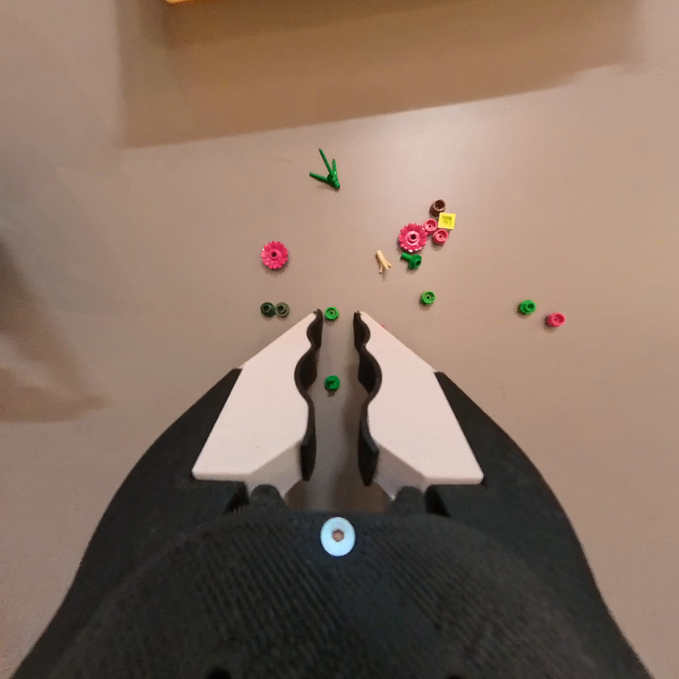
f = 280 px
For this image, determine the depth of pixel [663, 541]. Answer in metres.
about 0.143 m
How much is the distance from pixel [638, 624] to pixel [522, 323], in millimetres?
about 160 mm
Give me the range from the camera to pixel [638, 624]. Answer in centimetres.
about 14.3 cm
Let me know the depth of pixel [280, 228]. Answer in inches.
about 6.3 in
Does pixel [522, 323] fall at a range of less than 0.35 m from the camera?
yes
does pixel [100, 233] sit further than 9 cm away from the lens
yes
